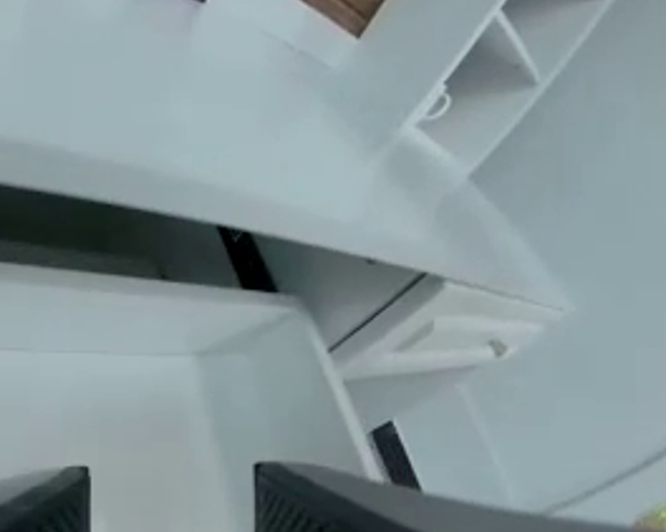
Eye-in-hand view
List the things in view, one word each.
drawer, shelves, handle, gripper
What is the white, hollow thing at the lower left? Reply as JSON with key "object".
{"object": "open drawer"}
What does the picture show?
A tilted view of white furniture with an empty drawer pulled open, open shelves at the top right, and dark gripper fingers at the bottom edge.
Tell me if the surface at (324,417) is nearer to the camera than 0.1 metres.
No.
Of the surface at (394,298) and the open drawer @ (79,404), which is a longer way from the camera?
The surface at (394,298).
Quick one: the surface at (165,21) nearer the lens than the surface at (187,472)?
No.
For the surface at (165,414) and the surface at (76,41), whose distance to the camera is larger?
The surface at (165,414).
